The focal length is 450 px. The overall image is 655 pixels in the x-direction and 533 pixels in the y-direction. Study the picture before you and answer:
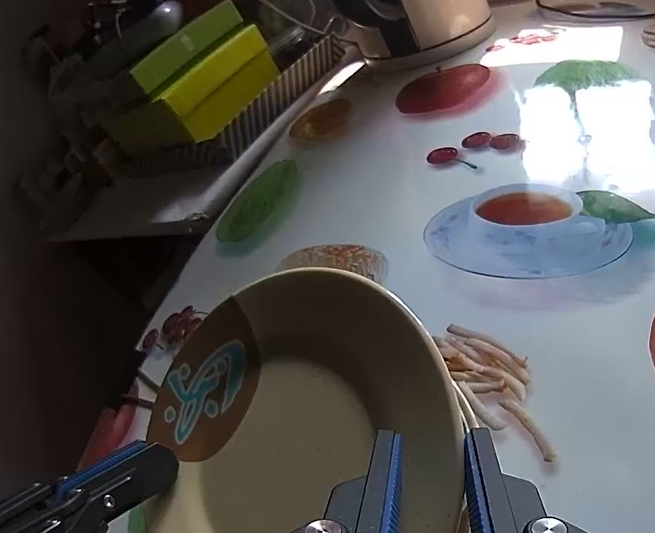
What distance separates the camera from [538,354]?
165 millimetres

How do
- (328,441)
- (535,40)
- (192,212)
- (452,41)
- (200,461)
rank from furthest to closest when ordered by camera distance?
(192,212) → (452,41) → (535,40) → (200,461) → (328,441)

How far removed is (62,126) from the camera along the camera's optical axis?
0.764 meters

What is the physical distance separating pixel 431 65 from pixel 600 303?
31.2 cm

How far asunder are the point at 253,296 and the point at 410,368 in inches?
3.04

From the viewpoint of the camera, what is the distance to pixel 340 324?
15.1 cm

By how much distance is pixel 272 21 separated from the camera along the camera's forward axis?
556mm

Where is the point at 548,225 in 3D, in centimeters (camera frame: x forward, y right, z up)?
(20.4, 10.7, 2.3)

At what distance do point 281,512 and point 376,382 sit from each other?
2.20 inches

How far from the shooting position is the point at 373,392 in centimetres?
13.4

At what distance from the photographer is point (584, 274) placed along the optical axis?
0.176 m

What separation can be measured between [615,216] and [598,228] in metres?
0.012

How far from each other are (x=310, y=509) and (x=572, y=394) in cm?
10.5

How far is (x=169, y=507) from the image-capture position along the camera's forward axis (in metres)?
0.156

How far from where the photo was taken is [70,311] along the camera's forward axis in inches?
37.78

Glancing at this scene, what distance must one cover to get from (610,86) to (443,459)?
11.19 inches

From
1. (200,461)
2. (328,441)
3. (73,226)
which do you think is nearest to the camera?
(328,441)

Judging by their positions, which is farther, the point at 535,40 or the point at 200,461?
the point at 535,40

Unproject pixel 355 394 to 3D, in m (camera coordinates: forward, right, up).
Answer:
(0.139, 0.008, -0.040)

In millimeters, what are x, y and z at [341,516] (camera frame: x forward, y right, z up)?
(80, 1, -49)

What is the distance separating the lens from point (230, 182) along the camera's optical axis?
0.455 m

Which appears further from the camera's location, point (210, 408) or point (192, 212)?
point (192, 212)

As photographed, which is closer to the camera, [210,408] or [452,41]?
[210,408]
